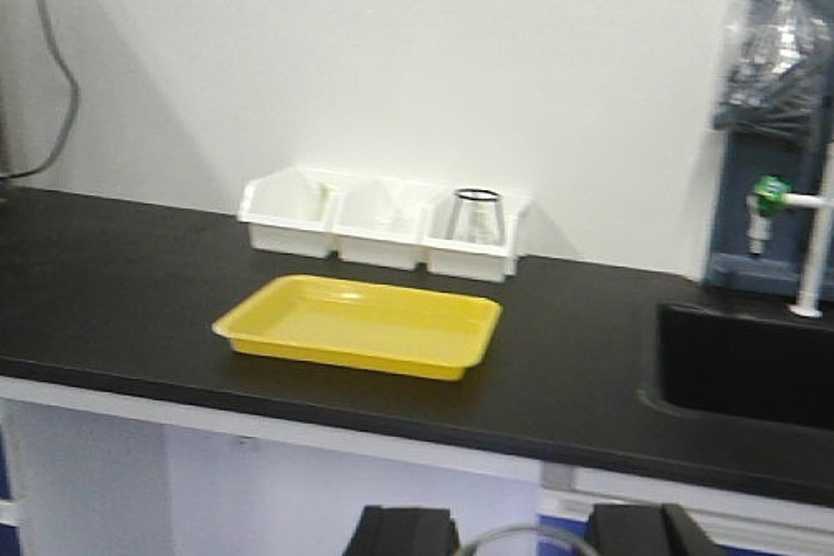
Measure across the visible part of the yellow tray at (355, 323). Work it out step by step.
Physical span ~ 33.9 cm
Endpoints: (233, 307), (487, 342)
Span in pixels = sqrt((487 - 233)**2 + (342 - 307)**2) = 256 px
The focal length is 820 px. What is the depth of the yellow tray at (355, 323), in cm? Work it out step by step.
Depth = focal length * physical span / span in pixels = 820 * 33.9 / 256 = 108.6 cm
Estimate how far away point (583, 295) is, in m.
1.378
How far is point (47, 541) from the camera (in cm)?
113.9
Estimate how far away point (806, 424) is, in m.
1.387
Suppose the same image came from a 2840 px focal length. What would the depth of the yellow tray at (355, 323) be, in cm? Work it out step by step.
Depth = focal length * physical span / span in pixels = 2840 * 33.9 / 256 = 376.1 cm
